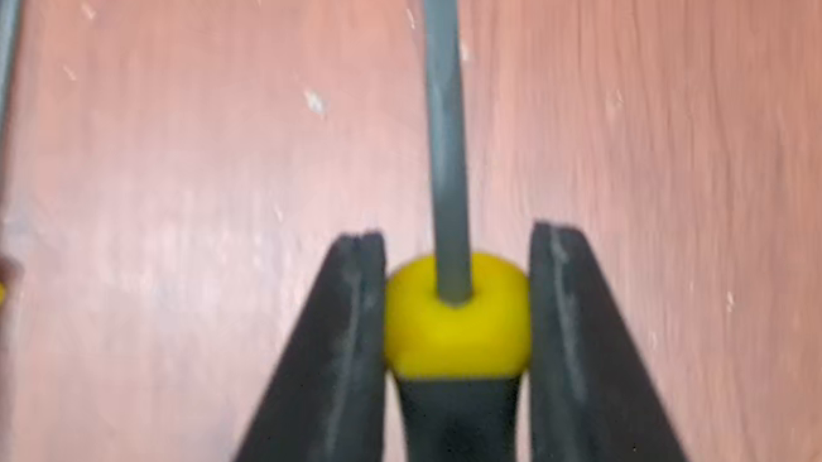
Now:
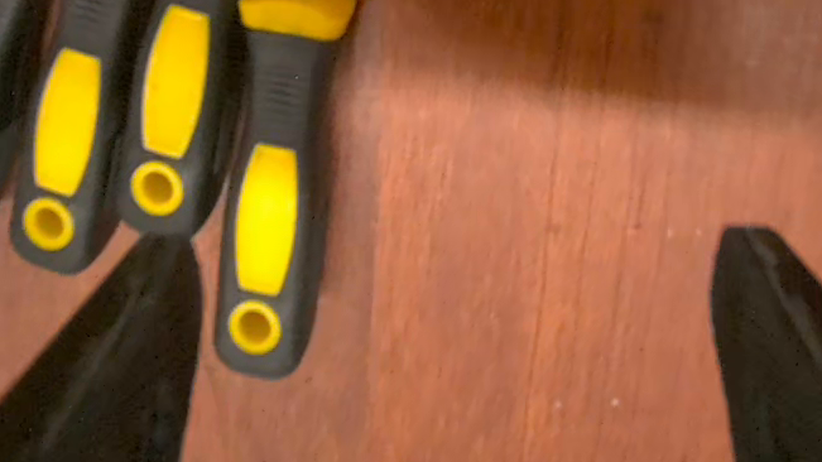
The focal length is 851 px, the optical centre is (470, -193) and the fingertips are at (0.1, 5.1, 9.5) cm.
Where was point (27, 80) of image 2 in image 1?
out of view
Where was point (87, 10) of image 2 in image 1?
out of view
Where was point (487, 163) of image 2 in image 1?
[76, 394]
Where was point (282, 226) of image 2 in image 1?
out of view
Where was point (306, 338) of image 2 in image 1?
out of view
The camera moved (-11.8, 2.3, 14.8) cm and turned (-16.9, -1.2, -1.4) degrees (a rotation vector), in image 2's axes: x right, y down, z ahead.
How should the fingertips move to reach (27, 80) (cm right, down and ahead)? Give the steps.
Same point in image 1: out of view, so can't triangulate
Estimated depth ≈ 14.1 cm
Right of the camera ≈ -7.3 cm
Down from the camera ≈ 4.2 cm
From the fingertips = (right, down, depth) - fingertips = (-7.3, 4.2, 14.1) - (0.1, 5.1, 9.5) = (-7.4, -0.9, 4.6) cm
Would closing now pinch that exact spot? no
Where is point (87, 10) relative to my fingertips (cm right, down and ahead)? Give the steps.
Same point in image 1: out of view, so can't triangulate
Estimated depth ≈ 13.4 cm
Right of the camera ≈ -6.0 cm
Down from the camera ≈ 3.0 cm
From the fingertips = (right, down, depth) - fingertips = (-6.0, 3.0, 13.4) - (0.1, 5.1, 9.5) = (-6.1, -2.1, 3.9) cm
Would closing now pinch that exact spot? no
